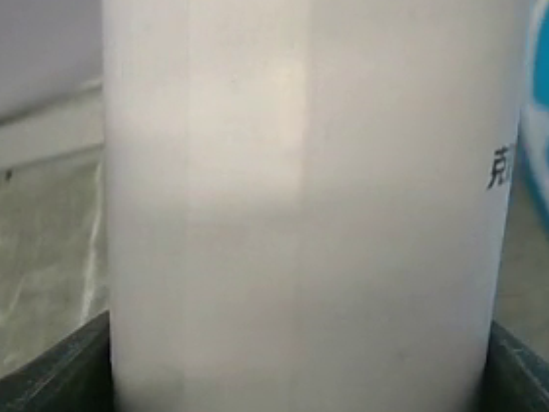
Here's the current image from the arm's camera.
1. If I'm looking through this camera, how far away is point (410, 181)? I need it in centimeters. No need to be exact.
10 centimeters
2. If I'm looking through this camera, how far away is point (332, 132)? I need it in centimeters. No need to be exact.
9 centimeters
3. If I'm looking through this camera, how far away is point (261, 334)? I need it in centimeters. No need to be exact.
10 centimeters
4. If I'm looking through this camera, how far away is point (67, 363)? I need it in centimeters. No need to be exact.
12 centimeters
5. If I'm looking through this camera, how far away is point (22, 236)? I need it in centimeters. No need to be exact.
35 centimeters
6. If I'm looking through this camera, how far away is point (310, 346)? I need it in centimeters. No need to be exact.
10 centimeters
